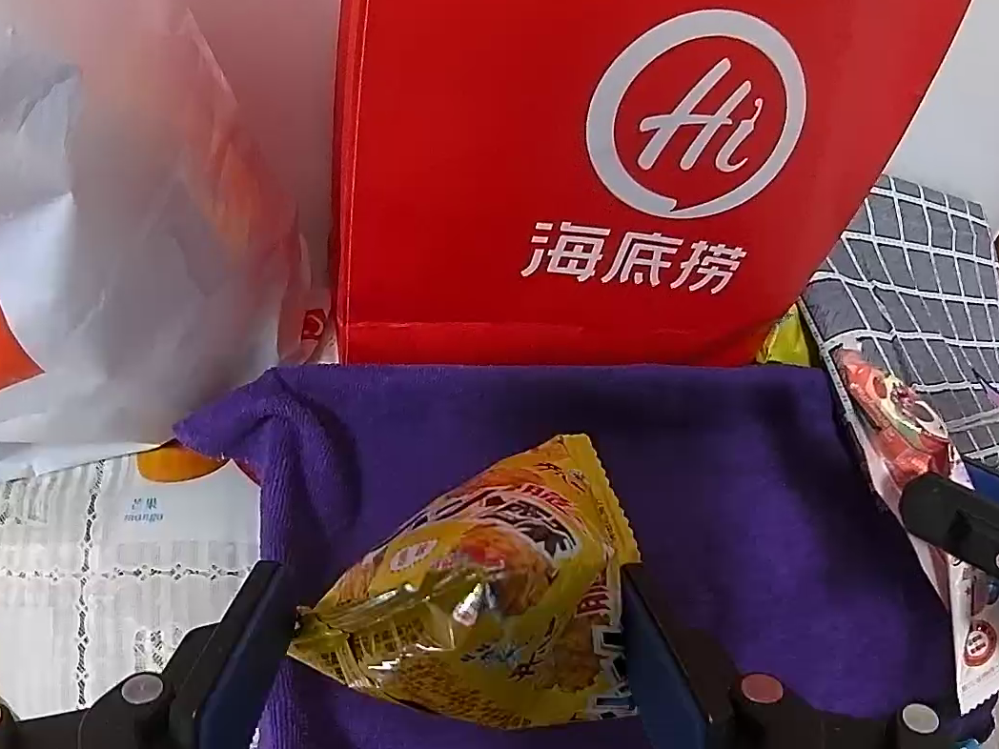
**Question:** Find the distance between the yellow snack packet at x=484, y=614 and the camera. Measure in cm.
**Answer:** 9.1

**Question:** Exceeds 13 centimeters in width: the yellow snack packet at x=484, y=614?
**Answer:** No.

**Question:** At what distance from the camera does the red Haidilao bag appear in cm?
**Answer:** 13.6

